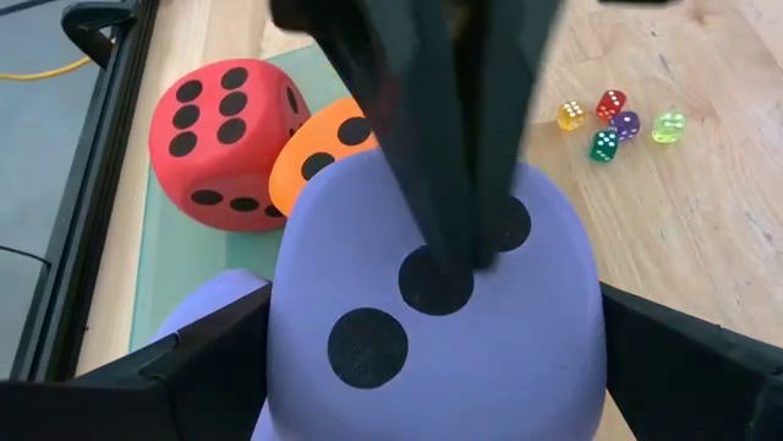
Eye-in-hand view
Operator: Could you work out how far sideways the hand must move to line up with the lavender die at (430, 331) in m?
Robot: left: 0.003
